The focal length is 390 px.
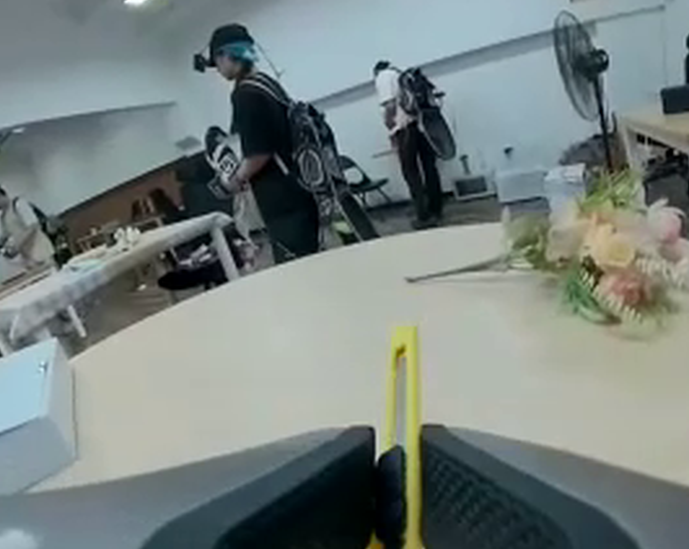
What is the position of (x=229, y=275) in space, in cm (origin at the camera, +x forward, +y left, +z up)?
(246.5, 73.1, -1.4)

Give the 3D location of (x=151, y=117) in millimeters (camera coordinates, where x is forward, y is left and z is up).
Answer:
(5204, 2864, 2209)

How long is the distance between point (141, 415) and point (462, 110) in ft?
13.63

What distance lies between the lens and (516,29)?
10.292ft

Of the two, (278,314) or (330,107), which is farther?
(330,107)

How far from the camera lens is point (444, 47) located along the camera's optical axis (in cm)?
351.0

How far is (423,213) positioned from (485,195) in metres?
0.89

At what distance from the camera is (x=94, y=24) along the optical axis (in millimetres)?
3736

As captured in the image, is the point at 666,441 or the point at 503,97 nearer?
the point at 666,441

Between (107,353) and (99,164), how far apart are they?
22.774 feet

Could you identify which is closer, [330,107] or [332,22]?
[332,22]

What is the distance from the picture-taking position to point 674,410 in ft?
0.58

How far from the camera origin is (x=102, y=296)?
4.46m

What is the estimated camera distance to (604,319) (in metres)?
0.28

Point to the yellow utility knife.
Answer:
(405, 402)

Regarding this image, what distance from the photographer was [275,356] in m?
0.43

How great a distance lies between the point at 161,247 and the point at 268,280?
1.51 meters

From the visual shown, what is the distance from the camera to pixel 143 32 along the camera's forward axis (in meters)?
4.32
